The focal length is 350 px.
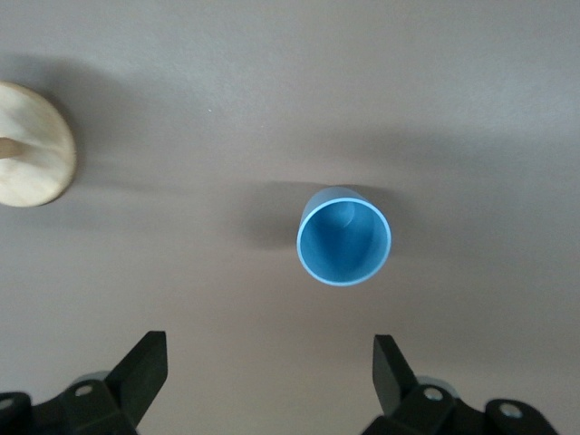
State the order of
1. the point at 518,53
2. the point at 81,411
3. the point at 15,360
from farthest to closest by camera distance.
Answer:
the point at 15,360 → the point at 518,53 → the point at 81,411

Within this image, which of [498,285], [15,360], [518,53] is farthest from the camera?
[15,360]

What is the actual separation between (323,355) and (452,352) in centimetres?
15.9

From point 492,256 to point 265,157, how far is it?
0.275m

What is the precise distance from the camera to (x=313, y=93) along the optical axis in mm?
348

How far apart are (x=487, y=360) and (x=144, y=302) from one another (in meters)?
0.424

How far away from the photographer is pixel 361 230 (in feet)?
1.164

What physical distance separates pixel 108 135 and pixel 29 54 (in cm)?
10.1

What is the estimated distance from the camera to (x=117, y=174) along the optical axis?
0.373 meters

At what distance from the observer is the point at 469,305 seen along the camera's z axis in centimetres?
41.0

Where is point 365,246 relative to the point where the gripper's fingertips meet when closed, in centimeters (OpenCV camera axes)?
(7.8, -3.9, 16.4)

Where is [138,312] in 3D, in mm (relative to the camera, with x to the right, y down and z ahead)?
(-186, 109, 419)

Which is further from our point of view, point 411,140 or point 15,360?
point 15,360

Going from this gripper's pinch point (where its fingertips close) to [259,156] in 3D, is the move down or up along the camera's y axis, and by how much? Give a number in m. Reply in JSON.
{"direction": "up", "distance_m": 0.130}

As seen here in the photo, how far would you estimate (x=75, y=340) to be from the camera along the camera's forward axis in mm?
432

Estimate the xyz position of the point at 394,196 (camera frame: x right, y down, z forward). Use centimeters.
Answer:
(10.9, -2.7, 37.6)

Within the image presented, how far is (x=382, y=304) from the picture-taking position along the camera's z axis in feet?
1.351

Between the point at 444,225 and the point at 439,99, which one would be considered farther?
the point at 444,225

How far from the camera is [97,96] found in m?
0.351

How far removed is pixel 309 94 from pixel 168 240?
0.721 feet

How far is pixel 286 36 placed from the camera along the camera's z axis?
334 mm

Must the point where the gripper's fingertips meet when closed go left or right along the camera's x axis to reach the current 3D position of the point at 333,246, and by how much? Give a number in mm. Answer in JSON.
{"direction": "right", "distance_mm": 51}

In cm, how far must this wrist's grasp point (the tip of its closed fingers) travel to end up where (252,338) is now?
27.8

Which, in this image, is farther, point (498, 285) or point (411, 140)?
point (498, 285)

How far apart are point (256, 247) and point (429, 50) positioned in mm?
266

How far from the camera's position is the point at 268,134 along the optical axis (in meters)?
0.360

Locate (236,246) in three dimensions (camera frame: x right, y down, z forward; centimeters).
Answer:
(-6.4, 2.8, 39.4)
